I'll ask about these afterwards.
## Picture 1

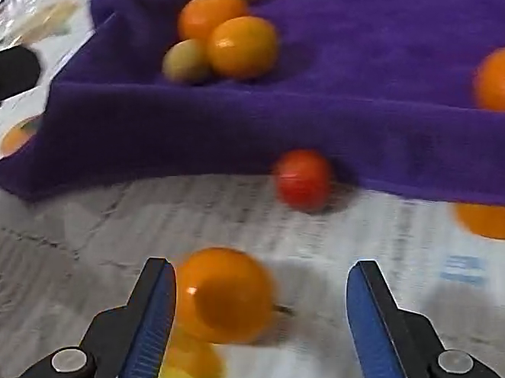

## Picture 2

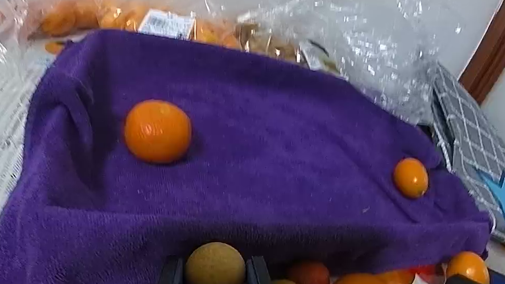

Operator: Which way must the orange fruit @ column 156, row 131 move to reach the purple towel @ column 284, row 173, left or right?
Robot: right
